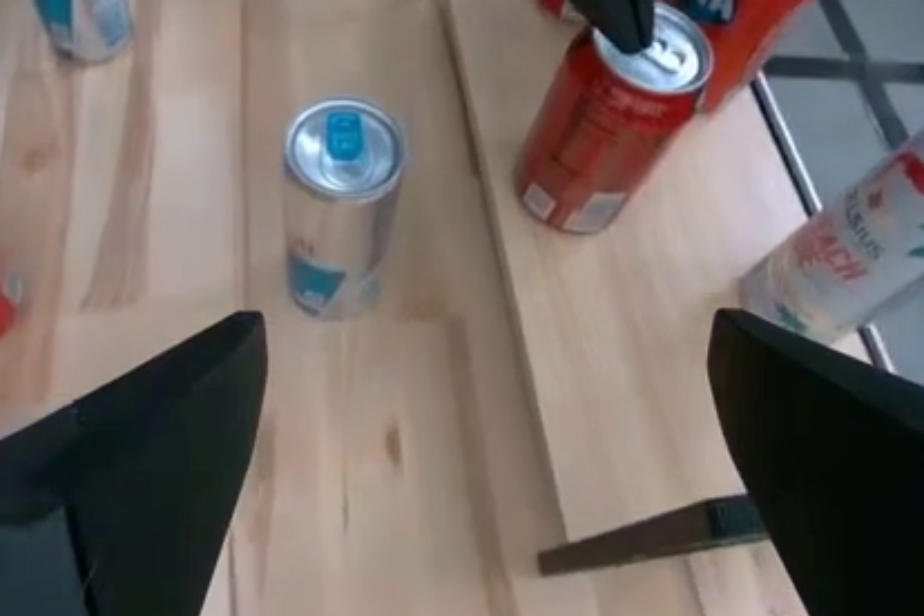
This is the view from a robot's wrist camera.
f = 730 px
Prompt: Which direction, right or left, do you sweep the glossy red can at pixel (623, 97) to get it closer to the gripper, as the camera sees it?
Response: left

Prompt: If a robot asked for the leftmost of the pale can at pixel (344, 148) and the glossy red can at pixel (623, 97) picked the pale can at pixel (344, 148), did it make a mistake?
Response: no

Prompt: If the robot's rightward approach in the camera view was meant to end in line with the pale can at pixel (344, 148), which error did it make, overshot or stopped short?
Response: overshot

